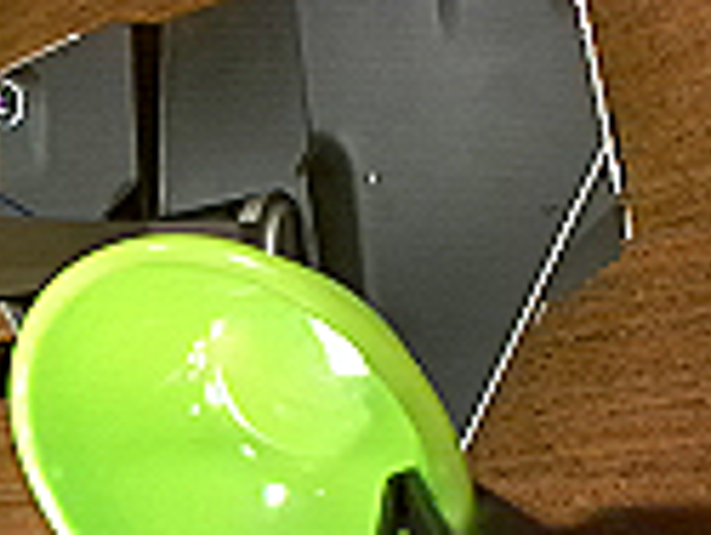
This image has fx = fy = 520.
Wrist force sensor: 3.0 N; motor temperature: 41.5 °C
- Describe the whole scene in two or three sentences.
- A shiny, bright green bowl fills the lower left of the view, with a small dark shape overlapping its edge at the bottom. Behind it are flat dark grey surfaces with thin white edges. Brown wood-grain material is visible around them.
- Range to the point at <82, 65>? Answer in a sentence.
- The camera is 56.6 cm from the point at <82, 65>.
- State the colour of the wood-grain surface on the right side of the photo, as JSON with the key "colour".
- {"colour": "brown"}
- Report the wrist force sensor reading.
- 3.0 N
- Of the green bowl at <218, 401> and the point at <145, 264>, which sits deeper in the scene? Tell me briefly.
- The green bowl at <218, 401>.
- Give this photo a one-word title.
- Bowl
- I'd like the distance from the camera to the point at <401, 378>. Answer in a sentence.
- I'd estimate 12.5 cm.
